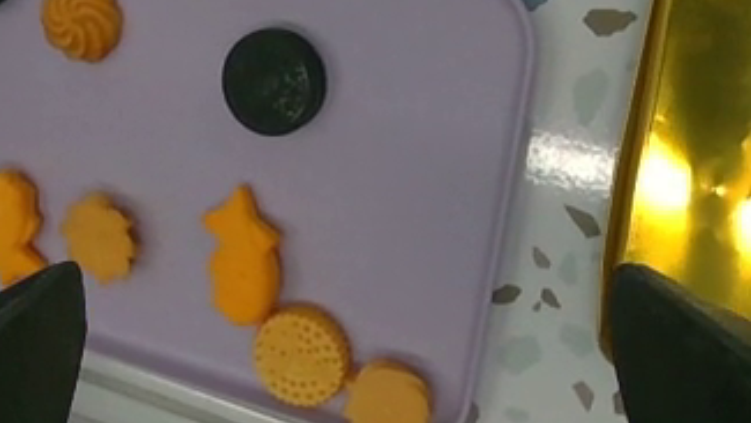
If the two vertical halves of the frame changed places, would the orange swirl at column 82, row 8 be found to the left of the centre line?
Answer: No
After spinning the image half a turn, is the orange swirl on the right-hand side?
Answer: Yes
